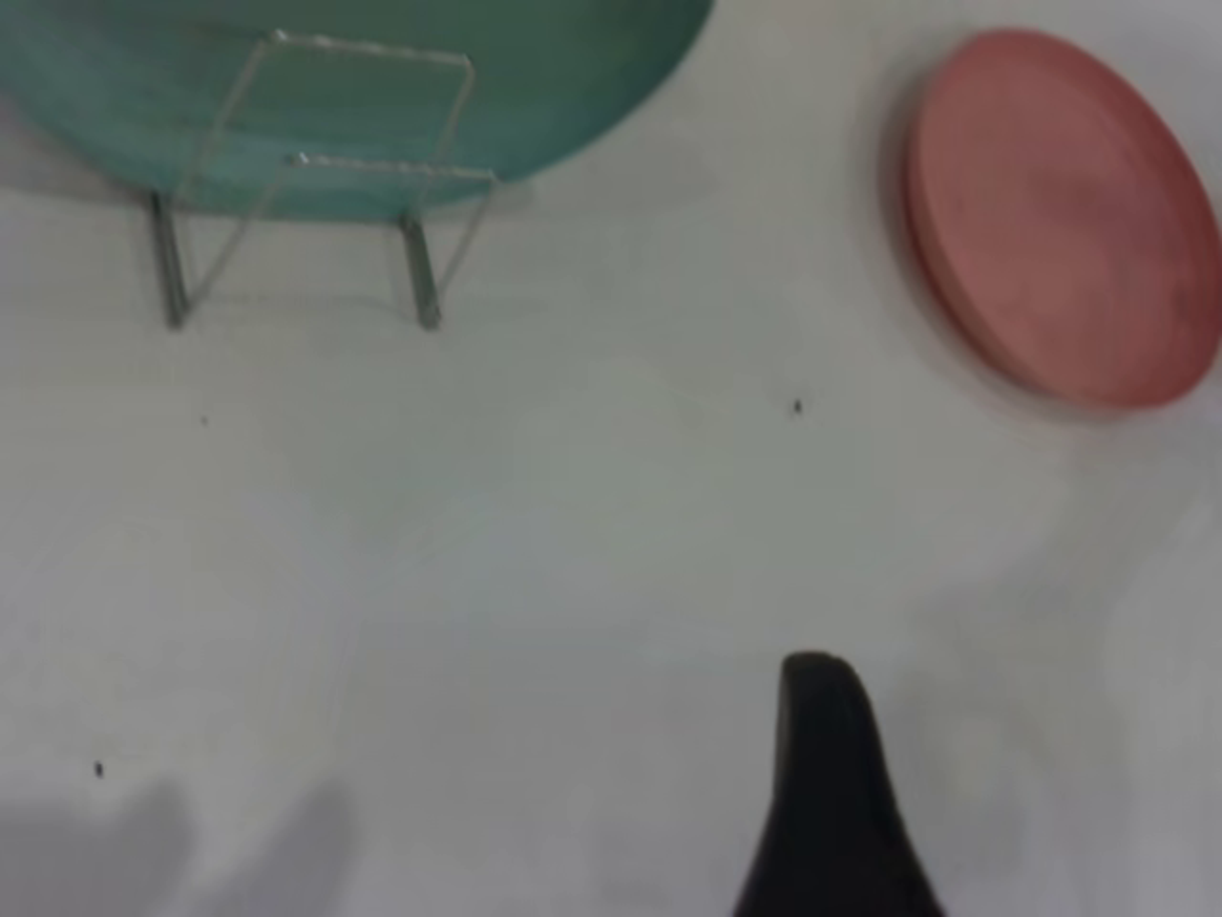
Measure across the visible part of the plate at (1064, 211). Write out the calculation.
Actual span: about 14.3 cm
Edge pixels: (953, 53), (1171, 402)
Apparent span = sqrt((1171 - 953)^2 + (402 - 53)^2) = 411 px
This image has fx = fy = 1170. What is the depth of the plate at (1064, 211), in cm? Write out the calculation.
Depth = focal length * actual span / apparent span = 1170 * 14.3 / 411 = 40.7 cm
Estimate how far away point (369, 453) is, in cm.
28.8
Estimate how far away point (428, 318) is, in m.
0.304
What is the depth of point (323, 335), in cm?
29.3
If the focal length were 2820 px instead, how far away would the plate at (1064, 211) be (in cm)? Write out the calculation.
Depth = focal length * actual span / apparent span = 2820 * 14.3 / 411 = 98.1 cm
